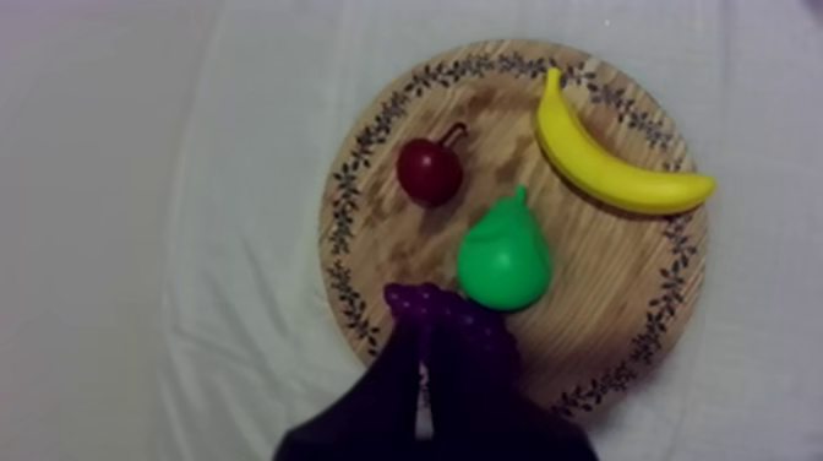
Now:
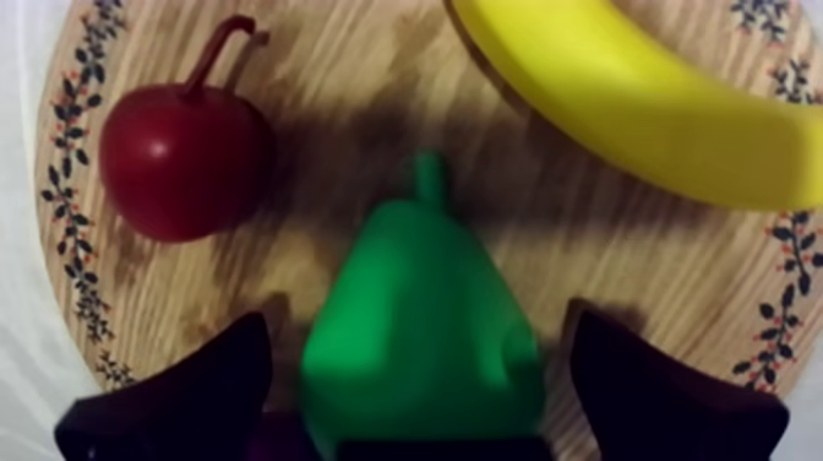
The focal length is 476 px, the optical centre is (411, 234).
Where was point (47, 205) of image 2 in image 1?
[335, 181]
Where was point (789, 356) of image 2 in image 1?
[681, 300]
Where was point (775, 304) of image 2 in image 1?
[669, 270]
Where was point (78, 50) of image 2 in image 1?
[377, 117]
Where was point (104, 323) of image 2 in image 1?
[346, 244]
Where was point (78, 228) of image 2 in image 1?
[352, 195]
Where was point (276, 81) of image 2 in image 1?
[467, 152]
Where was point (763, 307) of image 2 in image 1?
[662, 270]
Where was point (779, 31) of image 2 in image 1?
[667, 147]
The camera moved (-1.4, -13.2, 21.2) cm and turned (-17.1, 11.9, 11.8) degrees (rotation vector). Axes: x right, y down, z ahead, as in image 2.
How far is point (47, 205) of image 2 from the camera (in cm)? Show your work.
Same point in image 1: (335, 181)
Lens distortion: too large to triangulate
Estimated depth ≈ 16.3 cm
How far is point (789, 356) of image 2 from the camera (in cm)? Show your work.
Same point in image 1: (681, 300)
Lens distortion: too large to triangulate
Estimated depth ≈ 13.5 cm
